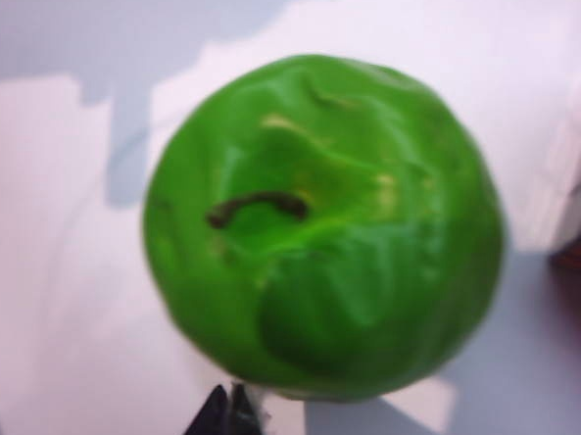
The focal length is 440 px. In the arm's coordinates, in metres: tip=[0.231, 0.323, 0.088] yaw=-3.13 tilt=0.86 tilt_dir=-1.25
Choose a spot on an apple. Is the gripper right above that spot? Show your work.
Apple: at (322, 227)
Where the gripper would land: (302, 375)
Offset right in the picture ≈ 0.026 m
Offset up in the picture ≈ 0.031 m
Picture right, in the arm's axes = (cos(yaw), sin(yaw)) = (cos(-3.13), sin(-3.13)) = (-1.000, -0.012)
Picture up, in the arm's axes = (-sin(yaw), cos(yaw)) = (0.012, -1.000)
Move = offset right × picture right + offset up × picture up = 0.026 × (-1.000, -0.012) + 0.031 × (0.012, -1.000) = (-0.026, -0.031) m
Target = tip + move = (0.231, 0.323) + (-0.026, -0.031) = (0.205, 0.292) m
Distance to move = √((-0.026)² + (-0.031)²) = 0.040 m
Lined up (within 0.02 m)? 0.040 ≥ 0.02, so no
